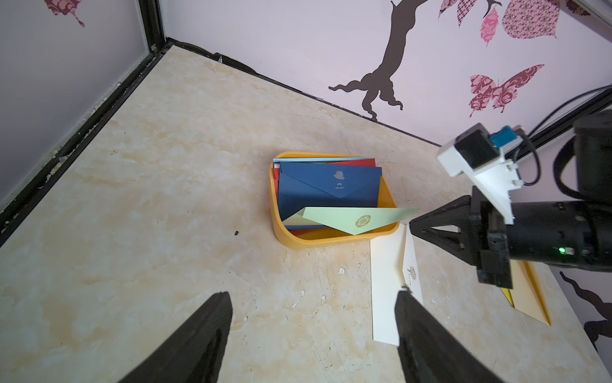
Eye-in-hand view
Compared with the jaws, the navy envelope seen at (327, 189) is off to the right.
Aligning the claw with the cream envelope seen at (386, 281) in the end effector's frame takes 14 centimetres right and 24 centimetres down.
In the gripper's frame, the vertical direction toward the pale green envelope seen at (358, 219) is down.
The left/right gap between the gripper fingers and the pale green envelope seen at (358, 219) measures 7 centimetres right.
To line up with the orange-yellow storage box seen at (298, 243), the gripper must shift left.
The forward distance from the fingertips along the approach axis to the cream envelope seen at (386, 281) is 21 centimetres.
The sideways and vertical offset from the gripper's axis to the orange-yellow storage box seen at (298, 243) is 1 centimetre left and 13 centimetres down.
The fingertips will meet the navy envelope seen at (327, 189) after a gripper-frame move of 3 centimetres right, 9 centimetres down and 26 centimetres forward.
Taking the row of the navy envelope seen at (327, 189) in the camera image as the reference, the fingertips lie below it.
